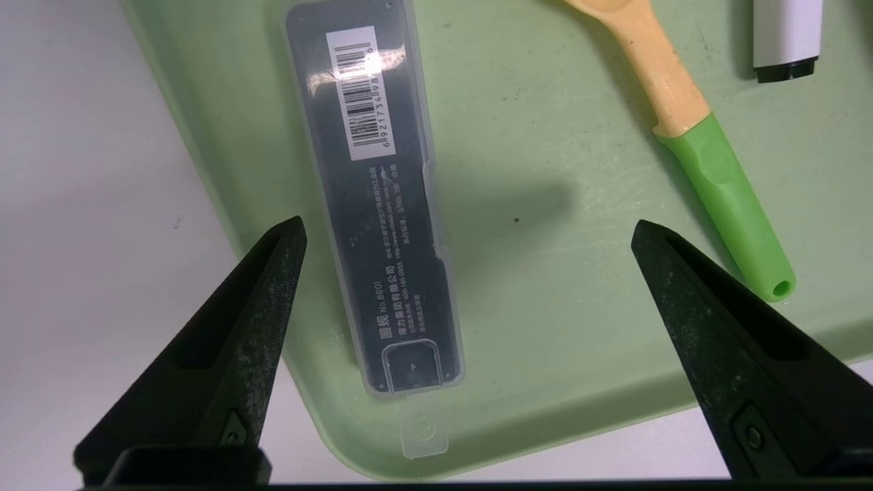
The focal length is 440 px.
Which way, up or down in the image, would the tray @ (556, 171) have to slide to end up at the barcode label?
Up

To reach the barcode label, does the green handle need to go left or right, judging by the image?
Left

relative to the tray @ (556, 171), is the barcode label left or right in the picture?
Left

